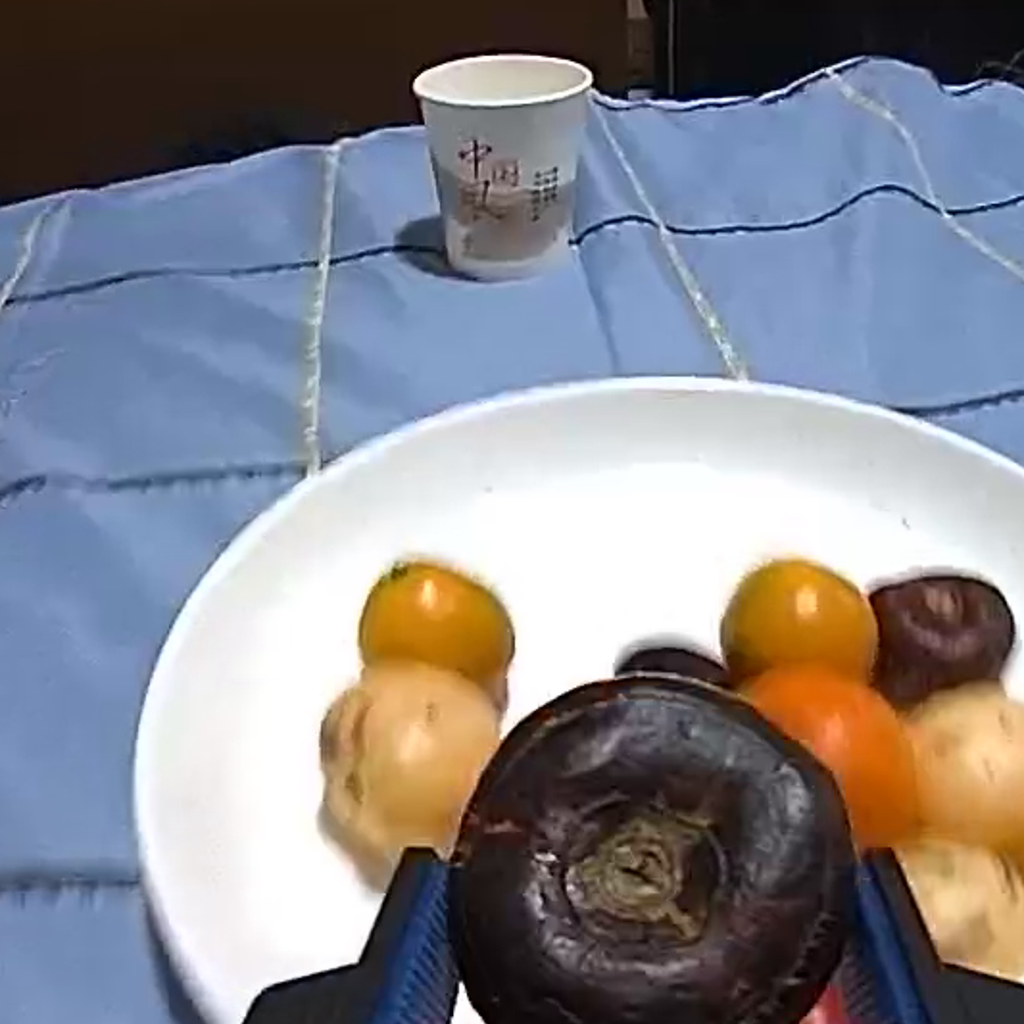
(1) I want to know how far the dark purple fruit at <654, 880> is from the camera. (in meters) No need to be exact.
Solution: 0.11 m
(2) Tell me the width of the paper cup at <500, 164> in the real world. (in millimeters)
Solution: 63 mm
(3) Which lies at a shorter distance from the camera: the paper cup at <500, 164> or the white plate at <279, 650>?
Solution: the white plate
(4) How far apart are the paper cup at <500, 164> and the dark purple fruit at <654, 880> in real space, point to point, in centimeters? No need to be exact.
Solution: 40 cm
